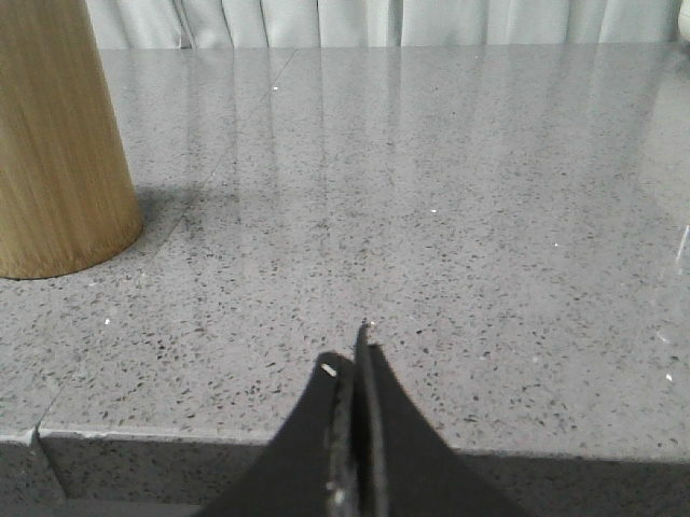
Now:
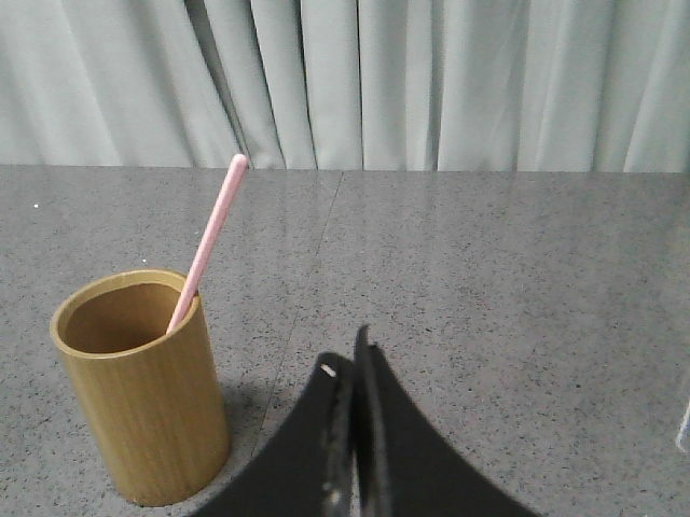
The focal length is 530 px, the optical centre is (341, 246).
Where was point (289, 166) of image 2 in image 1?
[237, 44]
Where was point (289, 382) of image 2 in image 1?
[223, 183]
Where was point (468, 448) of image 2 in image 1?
[436, 221]
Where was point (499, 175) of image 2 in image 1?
[468, 48]
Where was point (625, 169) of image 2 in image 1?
[601, 40]
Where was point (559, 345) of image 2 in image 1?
[539, 149]
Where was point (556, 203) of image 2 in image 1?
[530, 63]
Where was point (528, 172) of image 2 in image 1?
[500, 45]
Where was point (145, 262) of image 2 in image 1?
hidden
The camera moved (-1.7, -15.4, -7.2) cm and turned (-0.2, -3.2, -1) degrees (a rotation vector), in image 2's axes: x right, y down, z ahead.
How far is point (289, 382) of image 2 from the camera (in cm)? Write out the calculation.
In image 1: (223, 183)
Lens distortion: small
With the camera's turn undone = (223, 183) rotated by (0.2, 3.2, 1) degrees = (255, 180)
Disparity in y = 180 - 382 = -202 px
Pixels from centre = 180 - 246 = -66 px
Depth = (focal length * move down - pixels from centre * move ahead) / disparity = (530 * (-15.4) - (-66) * (-7.2)) / (-202) = (-8162 - 475.2) / (-202) = -8637.2 / (-202) = 42.8 cm
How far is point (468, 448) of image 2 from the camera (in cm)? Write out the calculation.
In image 1: (436, 221)
Lens distortion: small
With the camera's turn undone = (436, 221) rotated by (0.2, 3.2, 1) degrees = (467, 221)
Disparity in y = 221 - 448 = -227 px
Pixels from centre = 221 - 246 = -25 px
Depth = (focal length * move down - pixels from centre * move ahead) / disparity = (530 * (-15.4) - (-25) * (-7.2)) / (-227) = (-8162 - 180) / (-227) = -8342 / (-227) = 36.7 cm
